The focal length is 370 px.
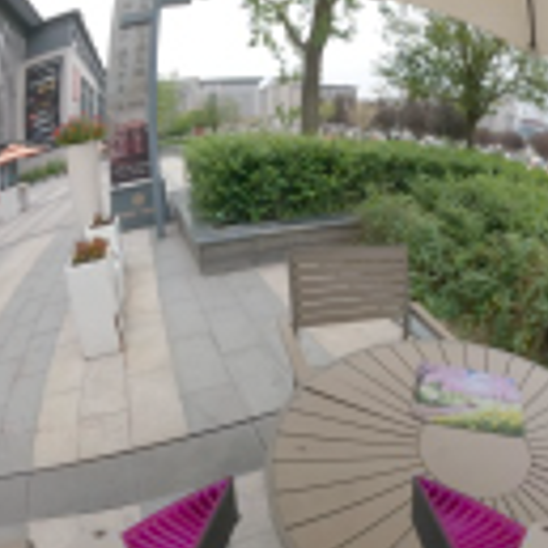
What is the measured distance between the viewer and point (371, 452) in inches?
25.08

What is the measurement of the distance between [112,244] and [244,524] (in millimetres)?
2480

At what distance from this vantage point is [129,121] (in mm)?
4734

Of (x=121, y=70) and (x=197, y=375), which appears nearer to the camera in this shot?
(x=197, y=375)

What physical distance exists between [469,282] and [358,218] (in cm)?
131.1

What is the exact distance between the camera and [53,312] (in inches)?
119.33

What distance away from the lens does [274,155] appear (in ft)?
12.131

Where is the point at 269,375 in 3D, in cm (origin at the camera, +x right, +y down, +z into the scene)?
(-3.3, 60.7, 218.7)

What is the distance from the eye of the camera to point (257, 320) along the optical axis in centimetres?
281.5

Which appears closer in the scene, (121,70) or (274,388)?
(274,388)

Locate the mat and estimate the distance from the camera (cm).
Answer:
(473,405), 73.0 cm

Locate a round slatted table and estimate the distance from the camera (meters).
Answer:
(363,443), 0.660 meters

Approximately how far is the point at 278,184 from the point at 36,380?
287.8cm

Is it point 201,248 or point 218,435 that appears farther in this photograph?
point 201,248

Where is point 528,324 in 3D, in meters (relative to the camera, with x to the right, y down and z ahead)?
(1.560, 0.256, 1.894)

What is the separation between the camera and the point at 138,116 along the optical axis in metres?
4.722

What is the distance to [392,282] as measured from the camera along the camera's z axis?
4.860 ft

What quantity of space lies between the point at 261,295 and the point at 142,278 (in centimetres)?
136.7

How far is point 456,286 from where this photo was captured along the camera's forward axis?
8.436 feet
